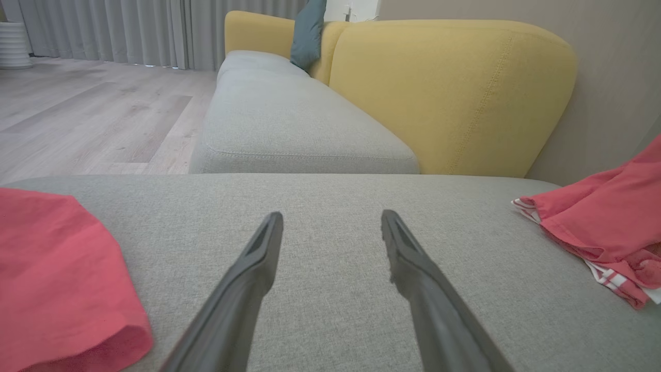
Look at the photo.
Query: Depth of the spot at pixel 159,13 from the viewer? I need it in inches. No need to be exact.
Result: 104 in, roughly.
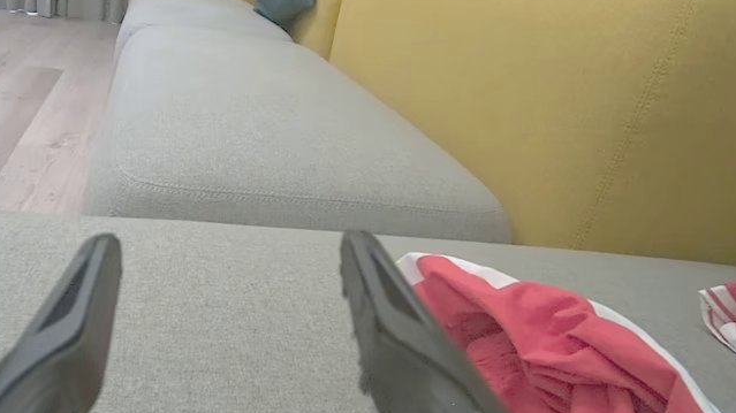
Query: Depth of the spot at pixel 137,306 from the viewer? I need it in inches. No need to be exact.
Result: 13 in, roughly.
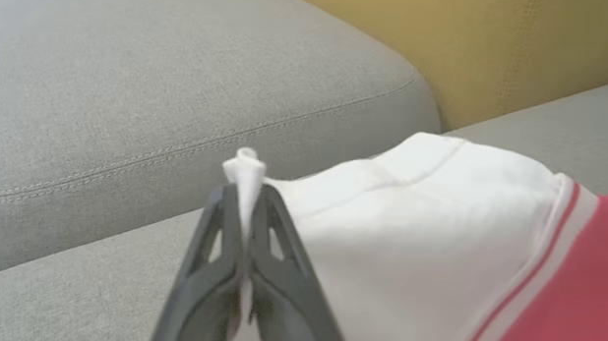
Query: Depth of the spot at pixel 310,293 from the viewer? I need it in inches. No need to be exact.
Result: 3 in, roughly.
